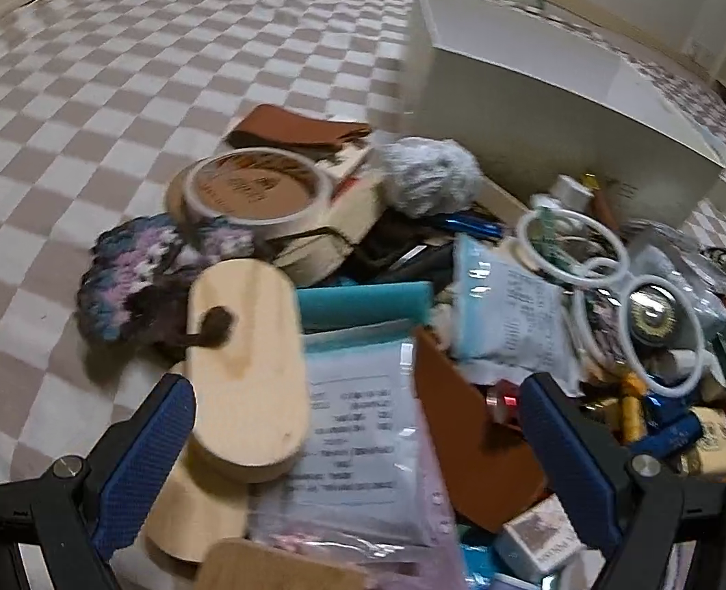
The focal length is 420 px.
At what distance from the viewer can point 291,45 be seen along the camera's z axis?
0.45 m

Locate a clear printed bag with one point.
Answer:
[358, 429]

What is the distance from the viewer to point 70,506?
56mm

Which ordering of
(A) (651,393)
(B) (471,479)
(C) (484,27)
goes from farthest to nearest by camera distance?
(C) (484,27)
(A) (651,393)
(B) (471,479)

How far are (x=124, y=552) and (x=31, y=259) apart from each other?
0.535 feet

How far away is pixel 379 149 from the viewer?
345mm

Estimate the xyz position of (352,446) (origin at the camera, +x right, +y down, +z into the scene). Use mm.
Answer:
(-4, 57, 151)

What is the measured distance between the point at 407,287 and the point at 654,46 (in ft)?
5.37

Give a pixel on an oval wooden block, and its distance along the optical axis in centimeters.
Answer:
[248, 374], 14.5 centimeters

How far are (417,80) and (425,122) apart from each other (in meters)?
0.04

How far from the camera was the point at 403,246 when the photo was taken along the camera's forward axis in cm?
24.0

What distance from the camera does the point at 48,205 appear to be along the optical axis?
0.679 feet

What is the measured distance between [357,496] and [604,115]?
30.0 centimetres

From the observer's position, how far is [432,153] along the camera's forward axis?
22.7 centimetres

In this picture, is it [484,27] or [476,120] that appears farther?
[484,27]

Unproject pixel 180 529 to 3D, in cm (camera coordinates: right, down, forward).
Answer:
(-6.2, 8.3, 12.1)

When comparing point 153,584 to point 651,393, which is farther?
point 651,393

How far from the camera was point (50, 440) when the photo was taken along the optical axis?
135 millimetres

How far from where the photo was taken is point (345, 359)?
0.17 m

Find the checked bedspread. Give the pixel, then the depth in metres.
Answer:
(15, 120), 0.239 metres
